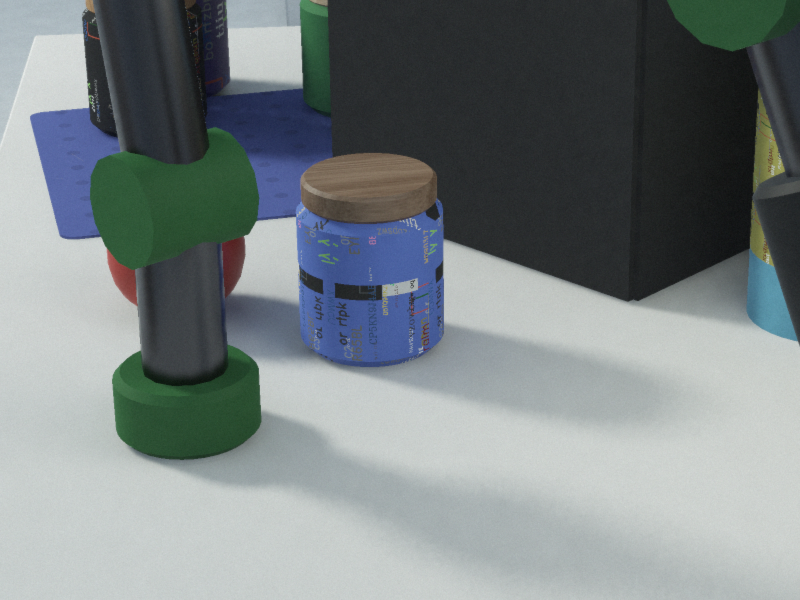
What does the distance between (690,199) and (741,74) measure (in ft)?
0.258

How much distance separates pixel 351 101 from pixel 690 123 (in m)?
0.235

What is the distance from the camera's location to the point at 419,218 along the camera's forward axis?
109.2 cm

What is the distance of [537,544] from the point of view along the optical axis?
94.1cm

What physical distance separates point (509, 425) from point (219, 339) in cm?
15.4

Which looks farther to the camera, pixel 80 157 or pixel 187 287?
pixel 80 157

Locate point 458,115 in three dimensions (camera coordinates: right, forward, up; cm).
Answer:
(3.5, 123.9, 11.1)

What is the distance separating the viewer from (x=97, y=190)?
39.24 inches

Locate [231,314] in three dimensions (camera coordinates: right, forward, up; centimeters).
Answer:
(-9.7, 118.4, -0.8)

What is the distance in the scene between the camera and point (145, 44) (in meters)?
0.962

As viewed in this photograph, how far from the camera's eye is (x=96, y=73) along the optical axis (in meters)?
1.450

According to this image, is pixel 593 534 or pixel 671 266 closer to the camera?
pixel 593 534

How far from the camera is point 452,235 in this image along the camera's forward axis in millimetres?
1274

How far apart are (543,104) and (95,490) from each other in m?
0.362

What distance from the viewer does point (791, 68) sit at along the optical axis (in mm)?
633

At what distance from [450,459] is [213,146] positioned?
19.2cm

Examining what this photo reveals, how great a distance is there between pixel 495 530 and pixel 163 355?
0.189 metres

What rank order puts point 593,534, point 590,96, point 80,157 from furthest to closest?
point 80,157
point 590,96
point 593,534

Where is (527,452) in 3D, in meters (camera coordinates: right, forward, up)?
(0.063, 1.023, -0.075)

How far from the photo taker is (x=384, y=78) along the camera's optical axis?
127.5cm

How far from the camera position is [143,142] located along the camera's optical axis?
975 millimetres

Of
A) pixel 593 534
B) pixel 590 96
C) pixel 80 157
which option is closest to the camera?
pixel 593 534

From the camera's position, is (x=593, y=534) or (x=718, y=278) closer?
(x=593, y=534)
